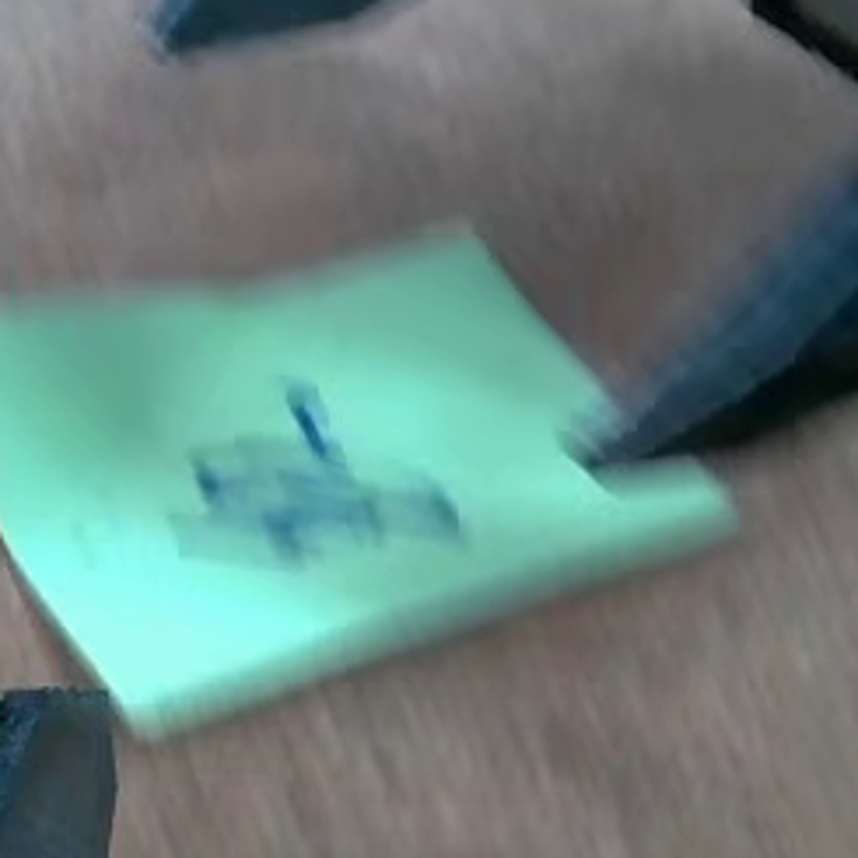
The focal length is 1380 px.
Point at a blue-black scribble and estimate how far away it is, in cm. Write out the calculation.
Location: (288, 502)
Edges: (194, 474), (418, 474)
Apparent size = 418 - 194 = 224 px
True size ≈ 2.7 cm
Distance from the camera = focal length * true size / apparent size = 1380 * 2.7 / 224 = 16.6 cm
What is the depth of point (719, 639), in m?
0.157
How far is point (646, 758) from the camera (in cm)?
14.3
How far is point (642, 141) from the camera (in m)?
0.226
